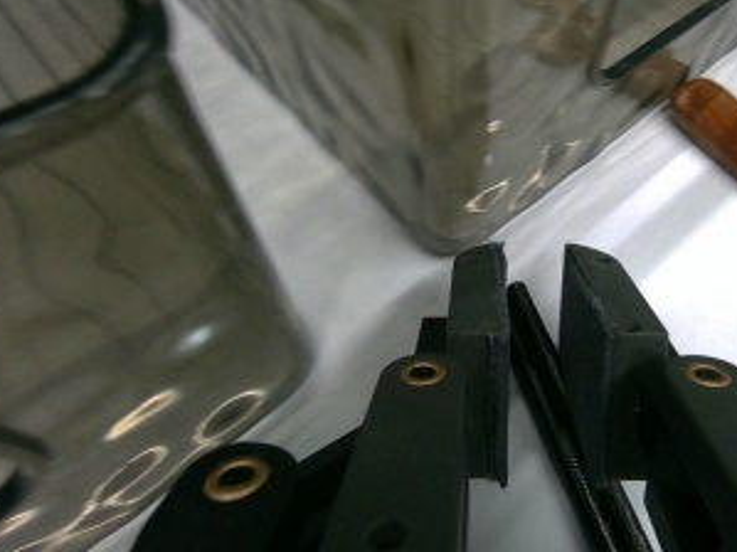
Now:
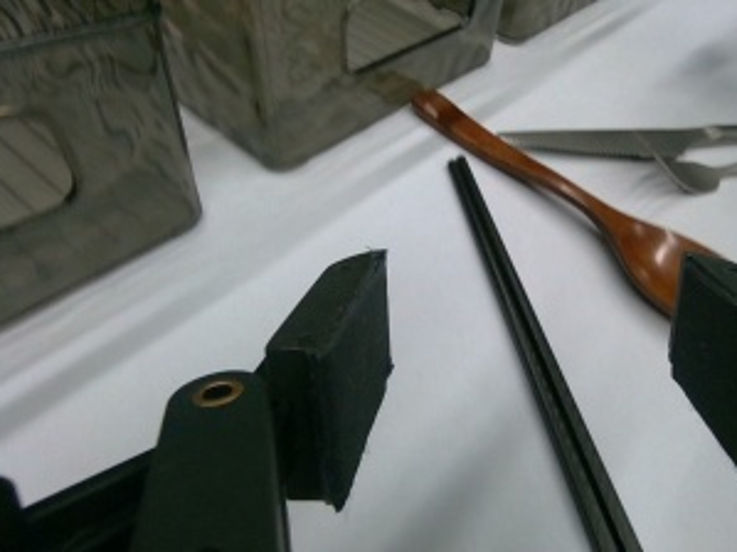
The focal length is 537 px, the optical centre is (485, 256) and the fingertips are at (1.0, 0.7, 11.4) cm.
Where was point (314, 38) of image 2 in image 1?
[556, 33]
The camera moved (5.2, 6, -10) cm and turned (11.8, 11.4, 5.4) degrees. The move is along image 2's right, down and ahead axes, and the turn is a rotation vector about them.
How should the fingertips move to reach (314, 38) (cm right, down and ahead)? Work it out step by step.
In image 1: (556, 33)
Lens distortion: small
With the camera's turn undone = (556, 33) rotated by (-11.8, -11.4, -5.4) degrees = (433, 154)
Parallax in x = 433 − 314 = 119 px
Pixels from centre = 433 − 485 = -52 px
Depth = (focal length × move right − pixels from centre × move ahead) / parallax = (537 × 5.2 − (-52) × (-10)) / 119 = (2792.4 − 520) / 119 = 2272.4 / 119 = 19.1 cm
Right of the camera = (x − centre x) × depth / focal length = (314 − 485) × 19.1 / 537 = -6.1 cm
Down from the camera = (y − centre y) × depth / focal length = (38 − 256) × 19.1 / 537 = -7.8 cm
Offset = (right, down, depth) − fingertips = (-6.1, -7.8, 19.1) − (1.0, 0.7, 11.4) = (-7.1, -8.5, 7.7) cm
Would the fingertips close on that exact spot? no
